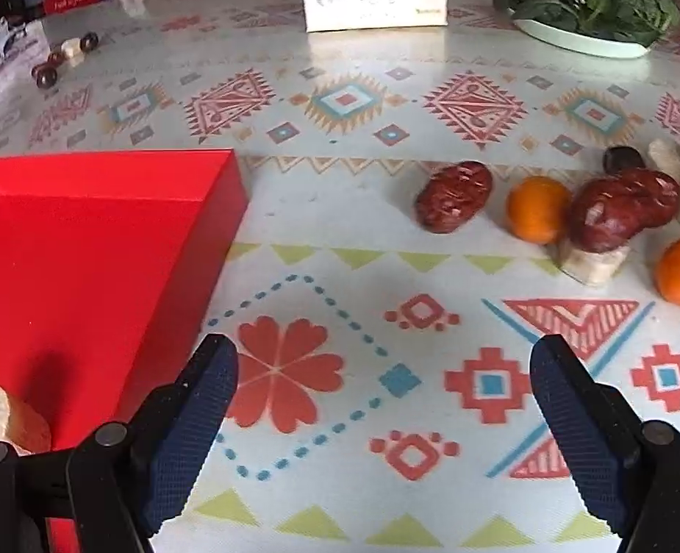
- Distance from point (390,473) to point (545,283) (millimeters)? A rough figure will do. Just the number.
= 109
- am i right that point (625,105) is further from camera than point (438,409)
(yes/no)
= Yes
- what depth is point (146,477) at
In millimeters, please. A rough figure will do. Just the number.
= 69
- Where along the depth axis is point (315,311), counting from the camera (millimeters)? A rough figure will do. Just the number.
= 194
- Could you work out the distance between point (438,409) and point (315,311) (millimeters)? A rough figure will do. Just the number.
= 67
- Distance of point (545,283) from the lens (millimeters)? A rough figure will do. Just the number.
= 190
